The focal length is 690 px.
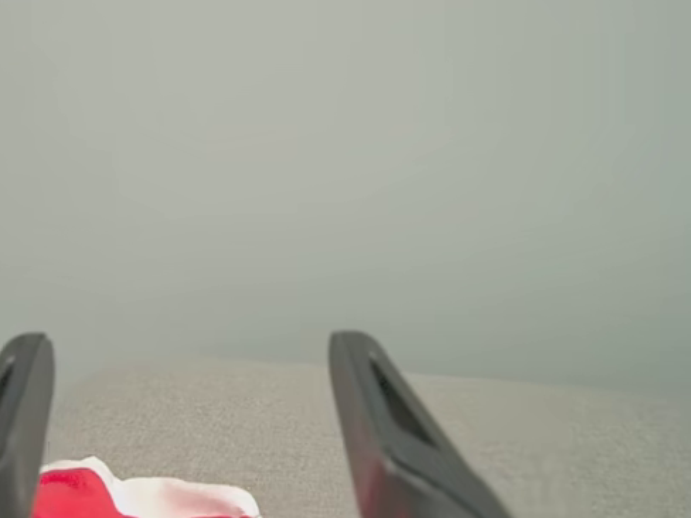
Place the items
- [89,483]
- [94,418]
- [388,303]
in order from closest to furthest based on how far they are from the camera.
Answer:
[89,483] < [94,418] < [388,303]

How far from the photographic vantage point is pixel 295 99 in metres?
0.724

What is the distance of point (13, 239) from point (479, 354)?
572mm

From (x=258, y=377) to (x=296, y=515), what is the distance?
16.8cm

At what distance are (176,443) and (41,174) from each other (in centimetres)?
49.0

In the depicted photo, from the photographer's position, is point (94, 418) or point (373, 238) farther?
point (373, 238)

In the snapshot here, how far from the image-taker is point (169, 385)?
49.5 centimetres

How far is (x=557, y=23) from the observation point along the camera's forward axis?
26.89 inches

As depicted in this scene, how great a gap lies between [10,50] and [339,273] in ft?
1.452

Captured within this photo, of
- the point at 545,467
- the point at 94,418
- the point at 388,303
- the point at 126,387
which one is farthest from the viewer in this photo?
the point at 388,303

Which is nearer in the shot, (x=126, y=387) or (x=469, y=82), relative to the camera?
(x=126, y=387)

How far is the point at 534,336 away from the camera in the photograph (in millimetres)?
790

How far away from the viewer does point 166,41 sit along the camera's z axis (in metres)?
0.711

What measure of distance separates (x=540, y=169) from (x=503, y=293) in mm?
135

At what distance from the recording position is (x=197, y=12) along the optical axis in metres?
0.700

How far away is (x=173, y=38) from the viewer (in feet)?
2.328

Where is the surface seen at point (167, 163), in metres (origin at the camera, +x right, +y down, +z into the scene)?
(-0.197, -0.107, 0.757)

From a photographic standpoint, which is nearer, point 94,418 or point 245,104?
point 94,418

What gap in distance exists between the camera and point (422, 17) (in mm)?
689

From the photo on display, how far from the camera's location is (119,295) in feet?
2.692

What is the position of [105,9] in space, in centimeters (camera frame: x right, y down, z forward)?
(-24.9, -26.3, 70.4)

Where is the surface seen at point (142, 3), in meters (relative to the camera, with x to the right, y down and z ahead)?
(-0.208, -0.264, 0.700)

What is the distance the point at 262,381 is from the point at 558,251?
386 millimetres
